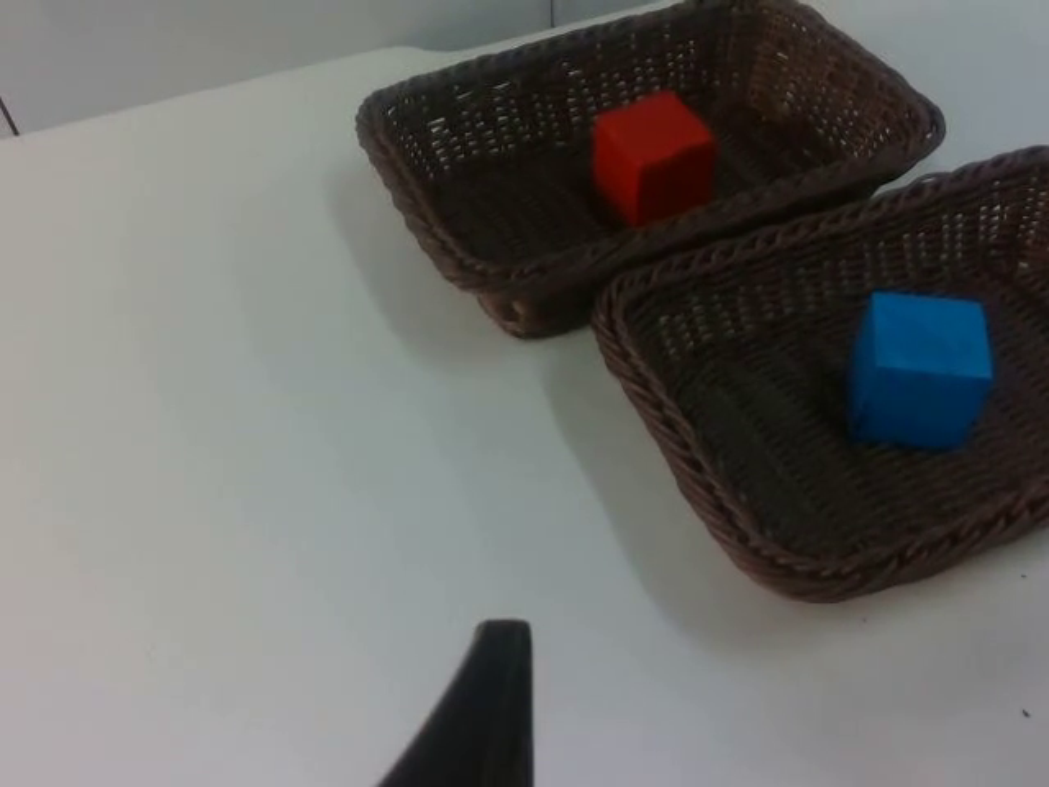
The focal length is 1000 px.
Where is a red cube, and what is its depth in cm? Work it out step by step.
Pixel: (654, 156)
Endpoints: (594, 179), (711, 137)
Size in pixels = sqrt((711 - 594)^2 + (179 - 137)^2) = 124 px
True size ≈ 7.2 cm
Distance from the camera = focal length * true size / size in pixels = 1000 * 7.2 / 124 = 58.1 cm
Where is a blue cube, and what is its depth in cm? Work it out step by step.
Pixel: (918, 369)
Endpoints: (912, 446), (930, 295)
Size in pixels = sqrt((930 - 912)^2 + (446 - 295)^2) = 152 px
True size ≈ 7.0 cm
Distance from the camera = focal length * true size / size in pixels = 1000 * 7.0 / 152 = 46.1 cm
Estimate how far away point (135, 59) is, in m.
0.687
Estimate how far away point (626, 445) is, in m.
0.498
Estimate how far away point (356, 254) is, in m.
0.600
